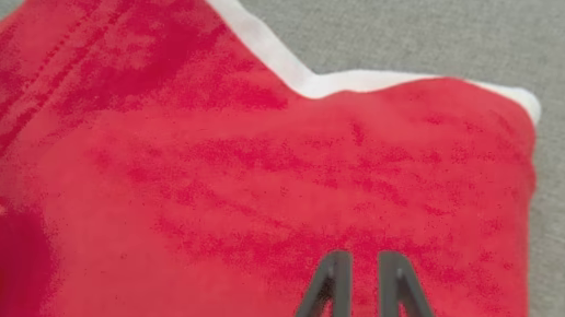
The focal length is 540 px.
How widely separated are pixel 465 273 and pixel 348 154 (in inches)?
1.89

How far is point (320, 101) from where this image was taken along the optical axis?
0.565ft

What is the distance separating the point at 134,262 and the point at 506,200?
103 millimetres

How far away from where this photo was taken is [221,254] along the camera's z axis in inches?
5.80

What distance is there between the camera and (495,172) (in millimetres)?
143

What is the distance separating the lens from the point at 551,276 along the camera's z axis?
0.471 feet

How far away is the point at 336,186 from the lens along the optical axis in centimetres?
15.2

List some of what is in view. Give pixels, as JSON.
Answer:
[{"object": "red cloth", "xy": [165, 231]}]

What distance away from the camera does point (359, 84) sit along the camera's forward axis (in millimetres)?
172

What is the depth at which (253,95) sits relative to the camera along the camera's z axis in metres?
0.175

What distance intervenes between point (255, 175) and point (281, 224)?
0.018m

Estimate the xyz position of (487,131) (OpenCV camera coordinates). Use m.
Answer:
(0.056, -0.008, 0.144)

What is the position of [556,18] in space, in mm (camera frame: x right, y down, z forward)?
(116, -61, 221)

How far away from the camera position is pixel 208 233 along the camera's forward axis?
151 millimetres
